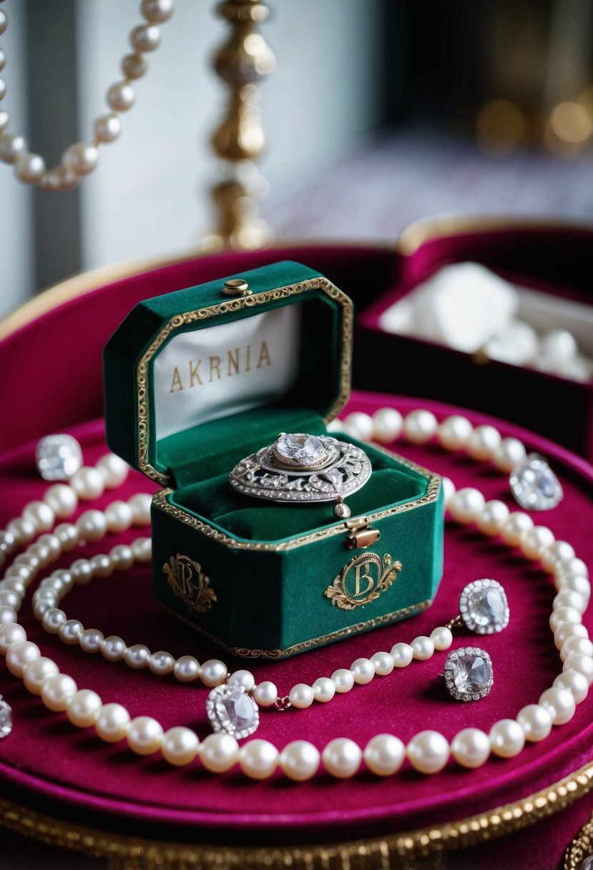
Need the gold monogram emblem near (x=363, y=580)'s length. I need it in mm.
17
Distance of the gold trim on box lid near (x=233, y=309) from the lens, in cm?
35.5
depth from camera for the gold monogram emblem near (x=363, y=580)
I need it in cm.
34.8
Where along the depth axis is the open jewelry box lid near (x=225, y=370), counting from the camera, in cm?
38.2
